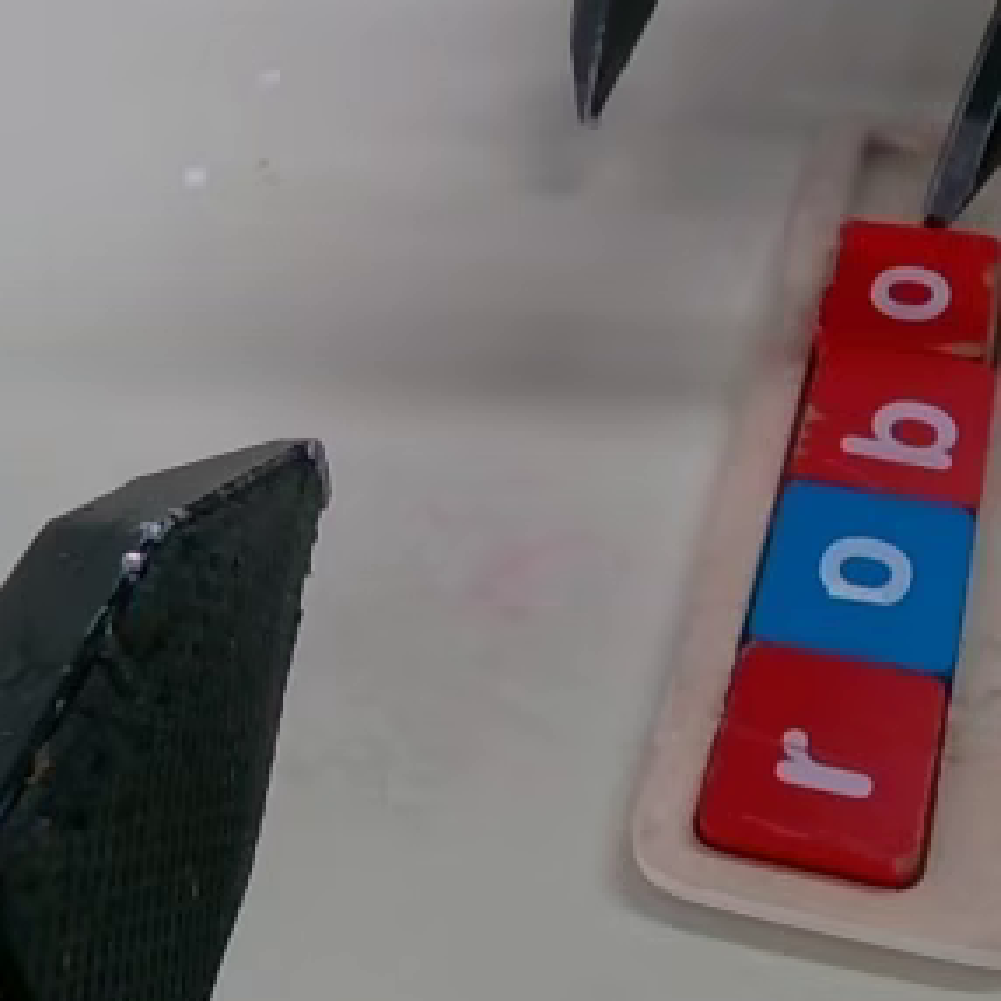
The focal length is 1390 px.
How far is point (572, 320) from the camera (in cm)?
25.9
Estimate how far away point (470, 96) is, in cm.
30.0
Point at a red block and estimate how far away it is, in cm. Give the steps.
Location: (824, 757)
Edge pixels: (717, 744), (933, 785)
Size in the image = √((933 − 717)² + (785 − 744)²) = 220 px
True size ≈ 3.1 cm
Distance from the camera = focal length × true size ÷ size in the image = 1390 × 3.1 ÷ 220 = 19.6 cm
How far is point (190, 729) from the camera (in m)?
0.077
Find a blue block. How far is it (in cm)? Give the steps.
Location: (862, 575)
Edge pixels: (766, 553), (965, 595)
Size in the image = √((965 − 766)² + (595 − 553)²) = 203 px
True size ≈ 3.1 cm
Distance from the camera = focal length × true size ÷ size in the image = 1390 × 3.1 ÷ 203 = 21.2 cm
